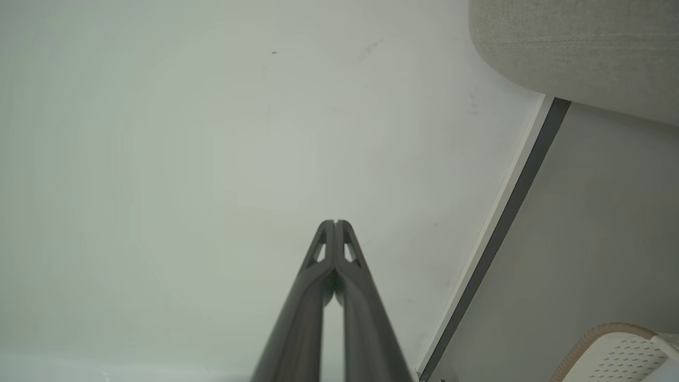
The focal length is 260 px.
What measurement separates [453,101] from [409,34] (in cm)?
15.1

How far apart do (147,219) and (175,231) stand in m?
0.07

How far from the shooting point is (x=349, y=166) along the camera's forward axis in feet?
1.83

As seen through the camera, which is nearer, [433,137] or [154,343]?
[433,137]

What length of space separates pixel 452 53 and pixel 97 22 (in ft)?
2.02

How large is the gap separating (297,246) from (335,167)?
0.23 m

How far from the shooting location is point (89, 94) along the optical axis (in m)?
0.46

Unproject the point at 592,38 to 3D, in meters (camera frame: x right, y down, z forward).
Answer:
(0.188, -0.127, 0.171)

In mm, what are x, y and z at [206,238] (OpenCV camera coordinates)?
(-315, 63, 634)

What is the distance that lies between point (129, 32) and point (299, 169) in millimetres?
370

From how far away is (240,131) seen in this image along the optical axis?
0.51 meters

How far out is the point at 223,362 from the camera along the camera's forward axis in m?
0.89

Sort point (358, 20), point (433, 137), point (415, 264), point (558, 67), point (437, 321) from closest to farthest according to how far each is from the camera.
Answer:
point (558, 67) → point (358, 20) → point (433, 137) → point (415, 264) → point (437, 321)

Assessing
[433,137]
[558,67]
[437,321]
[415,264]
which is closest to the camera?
[558,67]

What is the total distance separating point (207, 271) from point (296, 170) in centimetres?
37.8

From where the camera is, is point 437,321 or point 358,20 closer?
point 358,20

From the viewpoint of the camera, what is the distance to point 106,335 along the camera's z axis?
2.614ft

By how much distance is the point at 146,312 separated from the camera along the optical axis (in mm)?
754

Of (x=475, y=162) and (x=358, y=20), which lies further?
(x=475, y=162)

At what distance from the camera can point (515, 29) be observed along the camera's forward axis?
240 millimetres

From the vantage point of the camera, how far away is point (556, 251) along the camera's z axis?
524mm

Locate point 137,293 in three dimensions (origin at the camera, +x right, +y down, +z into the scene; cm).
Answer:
(-55.3, 22.7, 71.3)

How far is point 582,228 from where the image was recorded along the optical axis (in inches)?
18.62
